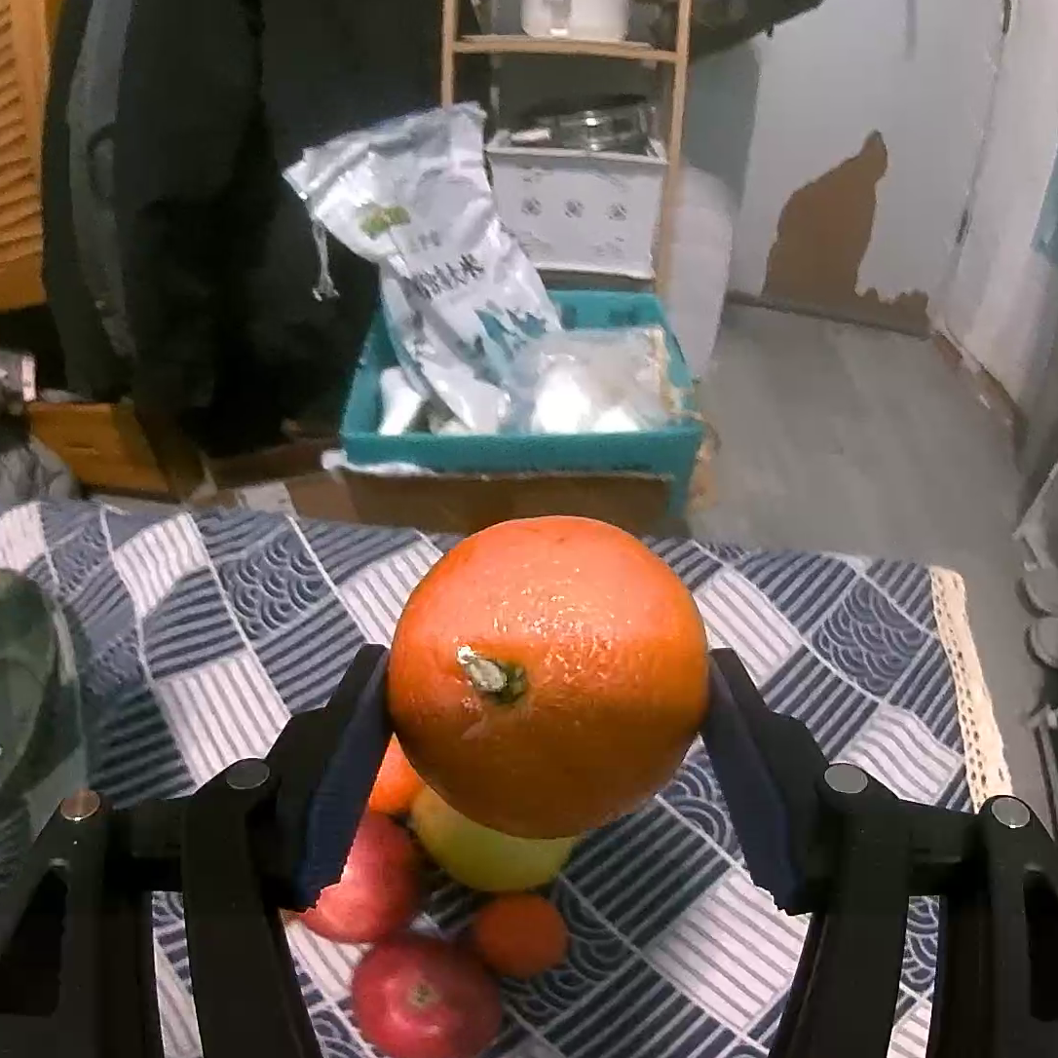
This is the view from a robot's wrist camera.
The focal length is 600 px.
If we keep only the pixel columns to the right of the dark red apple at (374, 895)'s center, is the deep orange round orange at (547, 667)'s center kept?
Yes.
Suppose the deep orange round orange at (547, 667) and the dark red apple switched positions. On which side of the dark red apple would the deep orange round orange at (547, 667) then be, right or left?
Left.
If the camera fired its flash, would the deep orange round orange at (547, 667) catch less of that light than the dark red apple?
No.
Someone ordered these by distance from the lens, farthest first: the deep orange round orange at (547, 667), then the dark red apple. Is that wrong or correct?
Wrong.
